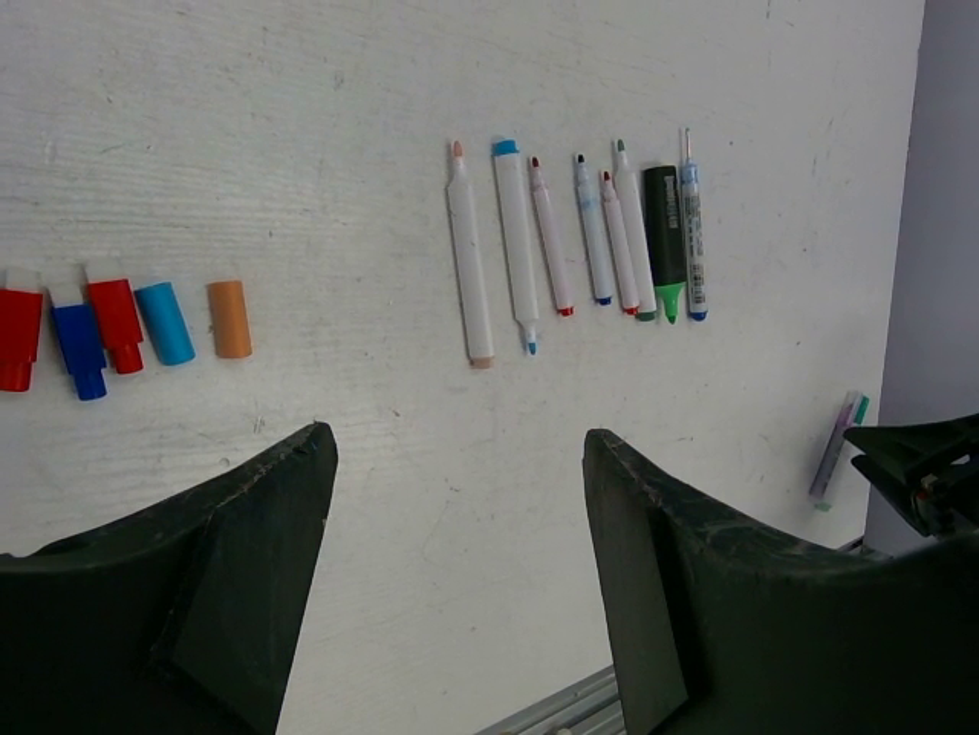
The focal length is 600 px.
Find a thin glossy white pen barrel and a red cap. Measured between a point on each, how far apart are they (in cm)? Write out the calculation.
Thin glossy white pen barrel: pixel (511, 187), depth: about 30.6 cm
Red cap: pixel (110, 297), depth: about 20.8 cm
Difference in the image plane: about 16.1 cm
Depth difference = 30.6 - 20.8 = 9.8 cm
Straight-line distance = sqrt(difference in the image plane^2 + depth difference^2) = sqrt(16.1^2 + 9.8^2) = 18.8 cm
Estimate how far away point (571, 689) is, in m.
0.402
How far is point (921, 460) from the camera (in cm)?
46.8
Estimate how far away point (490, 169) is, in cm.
30.7
